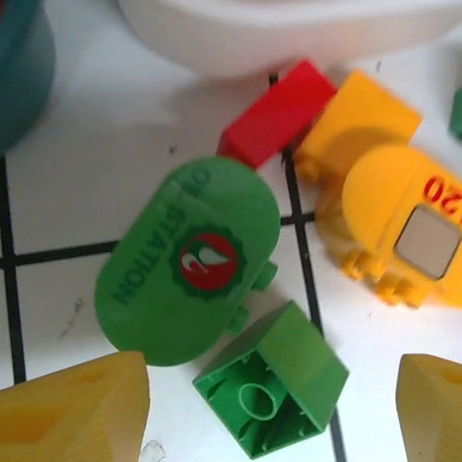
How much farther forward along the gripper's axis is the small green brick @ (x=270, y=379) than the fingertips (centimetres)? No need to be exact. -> 3 centimetres
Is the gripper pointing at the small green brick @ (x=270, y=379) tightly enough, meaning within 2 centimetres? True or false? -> false
